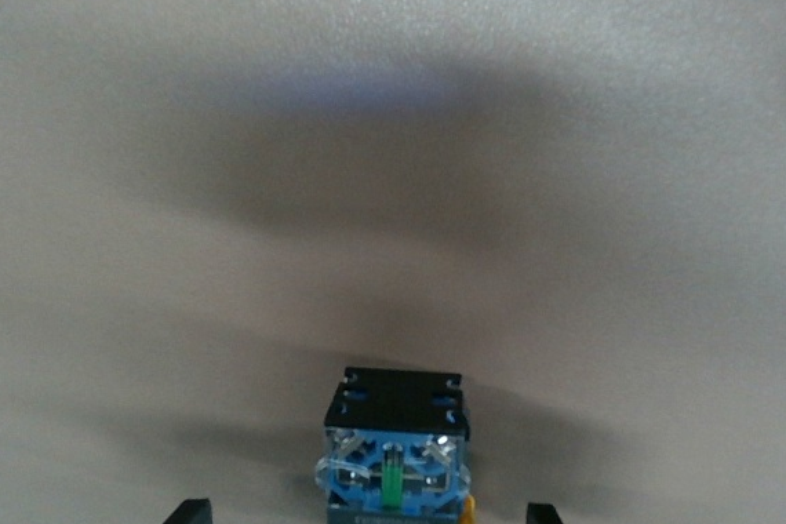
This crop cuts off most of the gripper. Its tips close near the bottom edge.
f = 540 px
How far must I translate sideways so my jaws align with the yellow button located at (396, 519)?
right 0.007 meters

